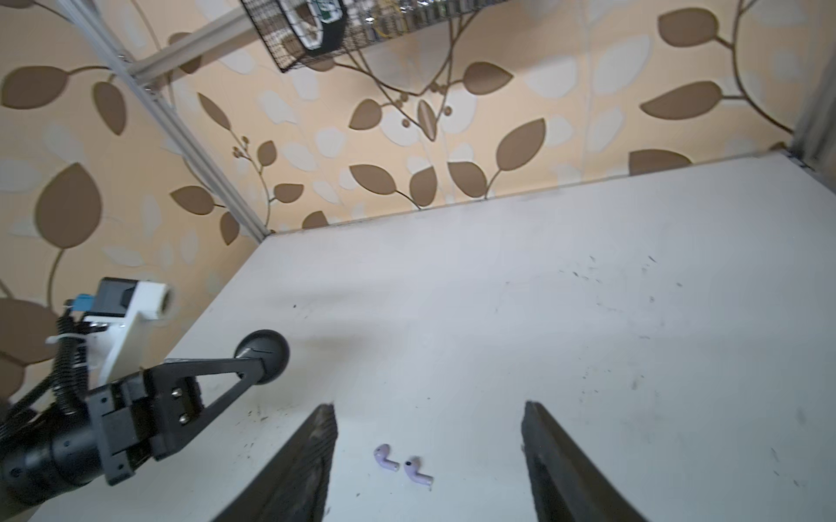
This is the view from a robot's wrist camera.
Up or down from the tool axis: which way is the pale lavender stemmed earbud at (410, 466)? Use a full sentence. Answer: For pointing at the pale lavender stemmed earbud at (410, 466), the required vertical shift in the gripper's frame is down.
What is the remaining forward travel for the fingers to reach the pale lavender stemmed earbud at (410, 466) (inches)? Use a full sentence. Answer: In the gripper's forward direction, the gap from the tips to the pale lavender stemmed earbud at (410, 466) measures 4.8 inches.
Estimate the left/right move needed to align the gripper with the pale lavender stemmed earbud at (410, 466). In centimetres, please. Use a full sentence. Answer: In the left-right direction, the pale lavender stemmed earbud at (410, 466) is displaced from the claw by 1.7 centimetres left.
